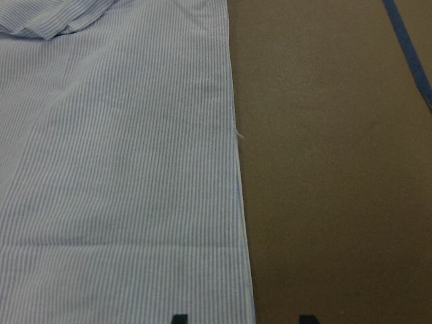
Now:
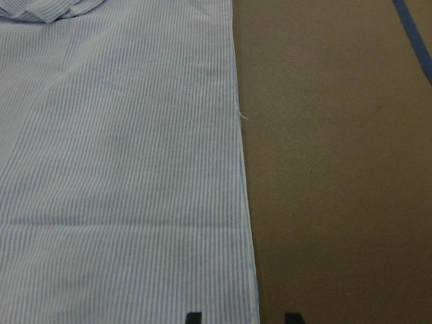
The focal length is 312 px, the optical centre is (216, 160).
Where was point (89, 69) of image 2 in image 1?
[88, 87]
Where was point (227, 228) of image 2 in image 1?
[224, 248]
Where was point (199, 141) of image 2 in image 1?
[197, 160]
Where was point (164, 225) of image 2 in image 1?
[164, 245]
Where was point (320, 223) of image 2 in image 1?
[315, 241]
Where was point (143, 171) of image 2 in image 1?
[143, 190]
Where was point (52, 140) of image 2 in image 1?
[54, 160]
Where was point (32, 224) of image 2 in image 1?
[36, 245]
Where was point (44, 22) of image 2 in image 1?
[44, 39]
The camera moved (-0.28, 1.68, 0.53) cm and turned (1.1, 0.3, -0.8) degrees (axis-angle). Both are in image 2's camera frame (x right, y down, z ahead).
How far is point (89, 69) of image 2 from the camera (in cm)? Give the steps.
Match in image 1: (88, 87)
Lens distortion: small
With the camera's turn undone = (88, 87) rotated by (-1.1, -0.3, 0.8) degrees = (88, 91)
Shift in y = 91 - 69 = 22 px
Pixels from centre = 91 - 160 = -69 px
Depth = (focal length * move down - pixels from centre * move ahead) / shift = (312 * 1.68 - (-69) * 0.53) / 22 = (524.16 - (-36.57)) / 22 = 560.73 / 22 = 25.5 cm
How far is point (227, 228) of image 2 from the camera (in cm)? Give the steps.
Match in image 1: (224, 248)
Lens distortion: small
With the camera's turn undone = (224, 248) rotated by (-1.1, -0.3, 0.8) degrees = (221, 255)
Shift in y = 255 - 228 = 27 px
Pixels from centre = 255 - 160 = 95 px
Depth = (focal length * move down - pixels from centre * move ahead) / shift = (312 * 1.68 - 95 * 0.53) / 27 = (524.16 - 50.35) / 27 = 473.81 / 27 = 17.5 cm
